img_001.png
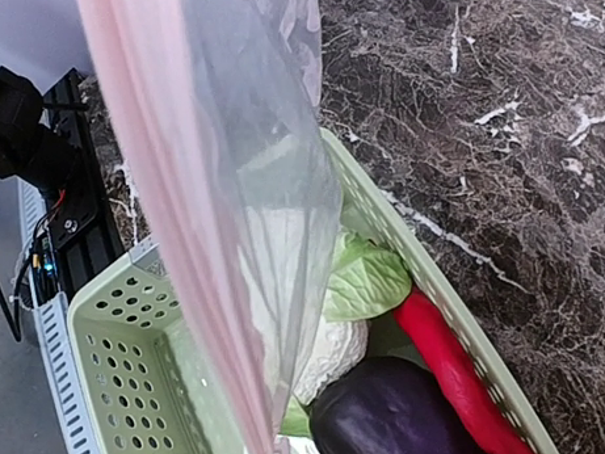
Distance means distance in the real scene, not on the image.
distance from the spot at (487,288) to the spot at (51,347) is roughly thirty-eight centimetres
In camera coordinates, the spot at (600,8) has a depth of thirty-two centimetres.
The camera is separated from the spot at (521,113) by thirty-one centimetres.
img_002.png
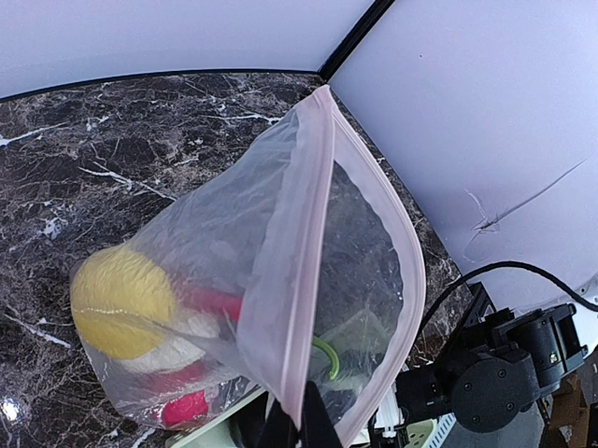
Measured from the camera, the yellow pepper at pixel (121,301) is nineteen centimetres away.
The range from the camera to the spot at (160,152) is forty-four centimetres.
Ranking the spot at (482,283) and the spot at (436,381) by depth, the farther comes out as the spot at (482,283).
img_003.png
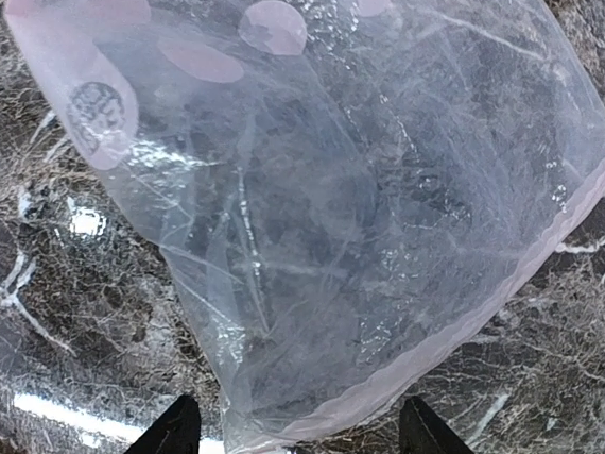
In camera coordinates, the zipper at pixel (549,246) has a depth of sixteen centimetres.
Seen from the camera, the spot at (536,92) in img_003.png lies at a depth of sixteen centimetres.
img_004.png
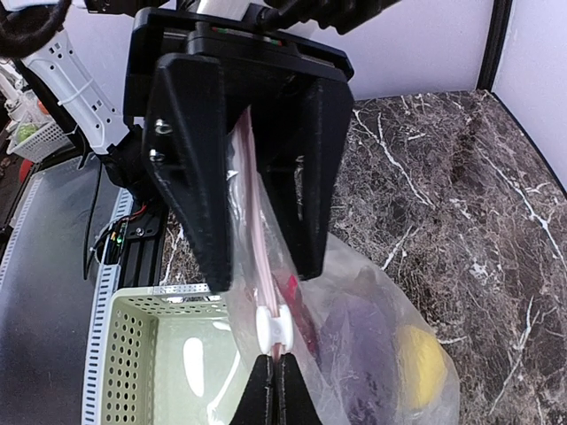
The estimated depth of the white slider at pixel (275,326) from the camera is nine centimetres.
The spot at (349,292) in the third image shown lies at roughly fifteen centimetres from the camera.
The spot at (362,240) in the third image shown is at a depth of fifteen centimetres.
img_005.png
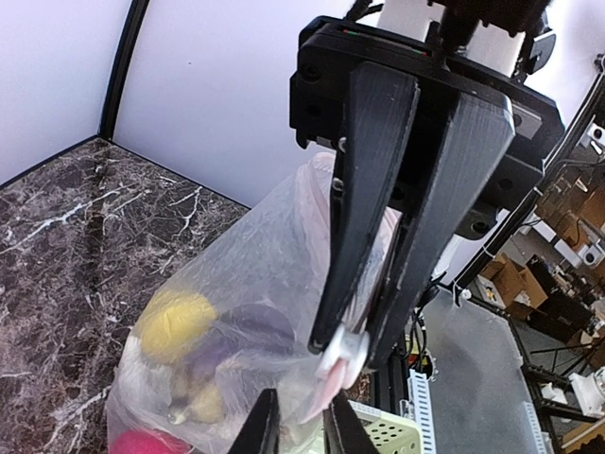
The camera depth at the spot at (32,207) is forty-two centimetres.
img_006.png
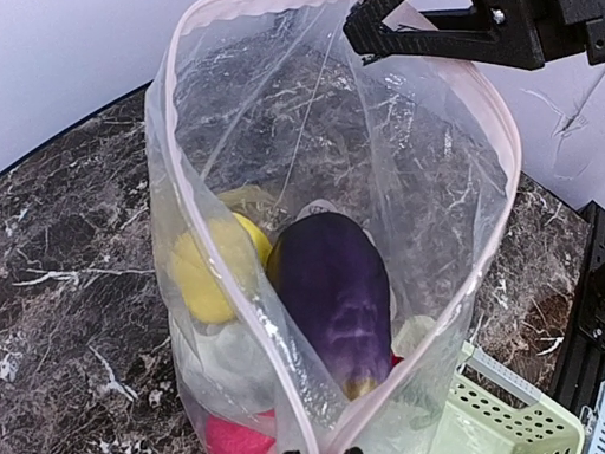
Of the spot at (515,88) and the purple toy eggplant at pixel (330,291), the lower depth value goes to the purple toy eggplant at pixel (330,291).
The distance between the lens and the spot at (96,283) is thirty-eight centimetres.
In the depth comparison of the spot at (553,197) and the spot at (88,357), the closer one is the spot at (88,357).
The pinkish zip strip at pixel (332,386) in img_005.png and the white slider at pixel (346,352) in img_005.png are one centimetre apart.
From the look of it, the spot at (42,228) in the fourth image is fifty-six centimetres from the camera.
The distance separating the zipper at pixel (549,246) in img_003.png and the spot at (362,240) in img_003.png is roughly ten centimetres.
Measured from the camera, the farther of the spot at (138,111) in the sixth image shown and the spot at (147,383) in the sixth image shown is the spot at (138,111) in the sixth image shown.
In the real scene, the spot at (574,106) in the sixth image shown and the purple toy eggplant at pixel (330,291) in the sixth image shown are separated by sixty-two centimetres, point to point.
